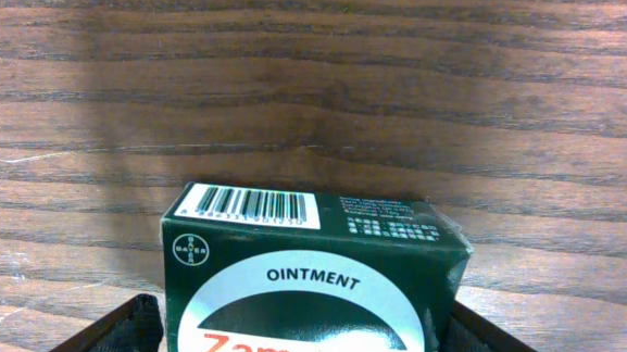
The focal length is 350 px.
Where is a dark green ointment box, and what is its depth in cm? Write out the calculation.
Location: (314, 276)
Edges: (165, 282), (459, 282)
Apparent size = 459 - 165 = 294 px
Actual size ~ 5.8 cm
Depth = focal length * actual size / apparent size = 350 * 5.8 / 294 = 6.9 cm
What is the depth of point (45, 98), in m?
0.087
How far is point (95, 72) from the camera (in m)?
0.084
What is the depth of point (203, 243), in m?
0.068
